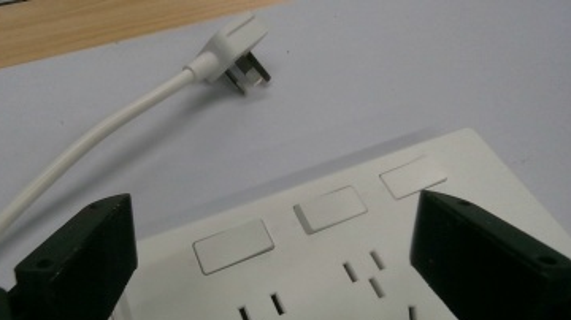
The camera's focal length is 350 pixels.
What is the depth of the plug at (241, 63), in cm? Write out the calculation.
Real size ~ 3.7 cm
Edge pixels: (214, 36), (261, 83)
Size in the image = sqrt((261 - 214)**2 + (83 - 36)**2) = 66 px
Depth = focal length * real size / size in the image = 350 * 3.7 / 66 = 19.6 cm
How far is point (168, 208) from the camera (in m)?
0.170
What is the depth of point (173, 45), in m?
0.225
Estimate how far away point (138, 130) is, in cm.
19.1
